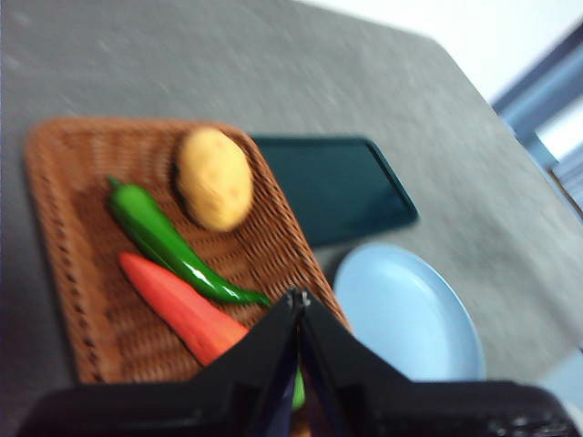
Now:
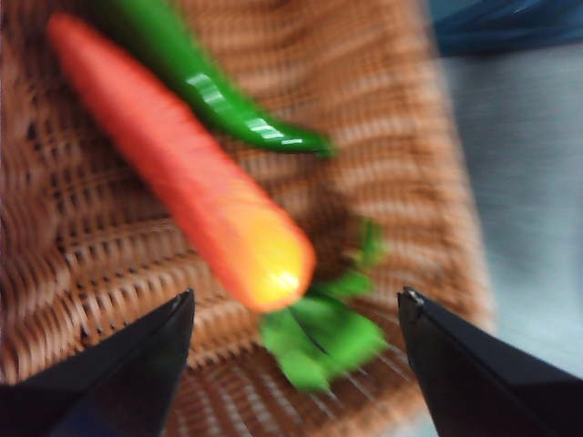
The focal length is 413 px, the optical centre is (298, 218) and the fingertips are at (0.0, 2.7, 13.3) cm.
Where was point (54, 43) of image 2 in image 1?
[122, 265]
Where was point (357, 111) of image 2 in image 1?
[280, 277]
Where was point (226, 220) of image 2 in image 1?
[223, 337]
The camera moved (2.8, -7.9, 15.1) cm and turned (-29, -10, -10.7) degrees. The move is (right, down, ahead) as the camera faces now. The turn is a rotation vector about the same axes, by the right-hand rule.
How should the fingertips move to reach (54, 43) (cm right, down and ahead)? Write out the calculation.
In image 1: (122, 265)
Lens distortion: small
Corrected for the turn = (122, 265) rotated by (29, 10, 10.7) degrees = (206, 22)
Parallax in x = 206 - 54 = 152 px
Pixels from centre = 206 - 298 = -92 px
Depth = (focal length * move right - pixels from centre * move ahead) / parallax = (413 * 2.8 - (-92) * 15.1) / 152 = (1156.4 - (-1389.2)) / 152 = 2545.6 / 152 = 16.7 cm
Right of the camera = (x - centre x) * depth / focal length = (54 - 298) * 16.7 / 413 = -9.9 cm
Down from the camera = (y - centre y) * depth / focal length = (43 - 218) * 16.7 / 413 = -7.1 cm
Offset = (right, down, depth) - fingertips = (-9.9, -7.1, 16.7) - (0.0, 2.7, 13.3) = (-9.9, -9.8, 3.4) cm
Between the fingers? no
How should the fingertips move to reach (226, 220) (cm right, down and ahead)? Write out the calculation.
In image 1: (223, 337)
Lens distortion: small
Corrected for the turn = (223, 337) rotated by (29, 10, 10.7) degrees = (297, 115)
Parallax in y = 115 - 220 = -105 px
Pixels from centre = 115 - 218 = -103 px
Depth = (focal length * move down - pixels from centre * move ahead) / parallax = (413 * (-7.9) - (-103) * 15.1) / (-105) = (-3262.7 - (-1555.3)) / (-105) = -1707.4 / (-105) = 16.3 cm
Right of the camera = (x - centre x) * depth / focal length = (226 - 298) * 16.3 / 413 = -2.8 cm
Down from the camera = (y - centre y) * depth / focal length = (220 - 218) * 16.3 / 413 = 0.1 cm
Offset = (right, down, depth) - fingertips = (-2.8, 0.1, 16.3) - (0.0, 2.7, 13.3) = (-2.8, -2.6, 3.0) cm
Between the fingers? no
